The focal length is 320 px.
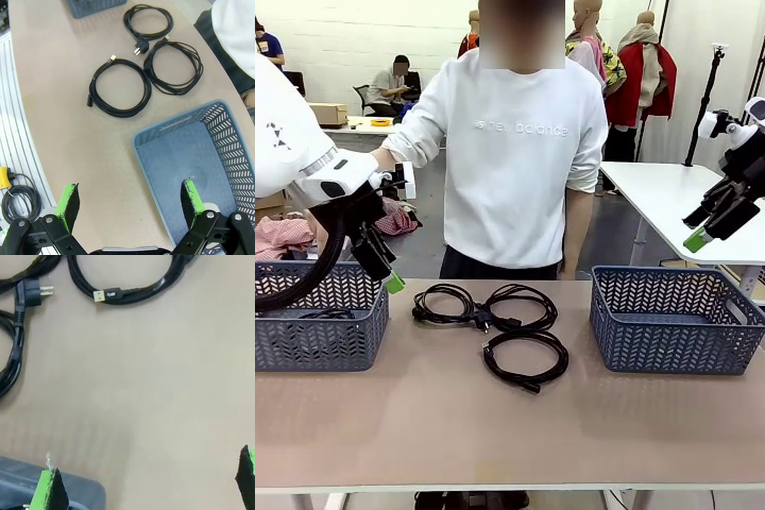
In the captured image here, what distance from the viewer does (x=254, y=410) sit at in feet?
1.231

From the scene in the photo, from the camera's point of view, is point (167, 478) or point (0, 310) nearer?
point (167, 478)

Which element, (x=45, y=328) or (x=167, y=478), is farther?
(x=45, y=328)

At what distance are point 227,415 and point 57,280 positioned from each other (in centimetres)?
28.3

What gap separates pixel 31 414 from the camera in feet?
1.300

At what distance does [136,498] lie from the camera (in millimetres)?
377

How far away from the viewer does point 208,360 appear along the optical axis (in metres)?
0.384

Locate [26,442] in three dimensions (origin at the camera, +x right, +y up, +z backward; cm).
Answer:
(-13.1, -7.8, -39.4)

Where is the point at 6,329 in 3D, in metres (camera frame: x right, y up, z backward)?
(-0.161, 0.072, -0.401)

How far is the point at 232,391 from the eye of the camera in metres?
0.379

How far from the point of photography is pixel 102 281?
15.87 inches

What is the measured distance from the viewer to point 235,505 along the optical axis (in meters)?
0.367

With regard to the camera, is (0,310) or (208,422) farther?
(0,310)

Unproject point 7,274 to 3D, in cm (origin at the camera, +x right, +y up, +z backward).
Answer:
(-17.0, 15.7, -41.6)

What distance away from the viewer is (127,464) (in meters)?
0.381

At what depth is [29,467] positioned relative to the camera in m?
0.371

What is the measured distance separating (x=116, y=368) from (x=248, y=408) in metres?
0.172

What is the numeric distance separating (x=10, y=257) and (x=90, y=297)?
144mm

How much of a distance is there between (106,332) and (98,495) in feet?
0.654

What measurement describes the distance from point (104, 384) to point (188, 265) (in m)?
0.192

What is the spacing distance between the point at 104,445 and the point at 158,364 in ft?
0.394
